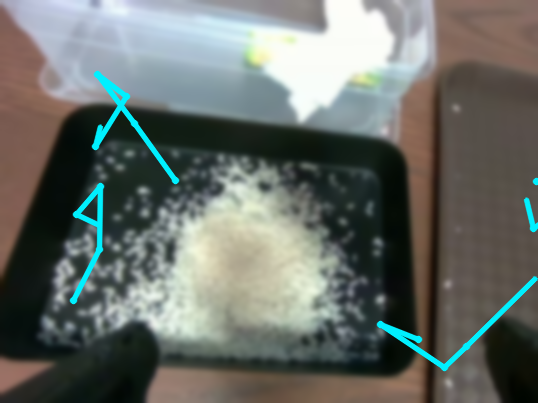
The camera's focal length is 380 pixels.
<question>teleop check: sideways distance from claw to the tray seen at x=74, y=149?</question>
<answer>188 mm left.</answer>
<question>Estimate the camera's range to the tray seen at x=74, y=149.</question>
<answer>287 mm.</answer>
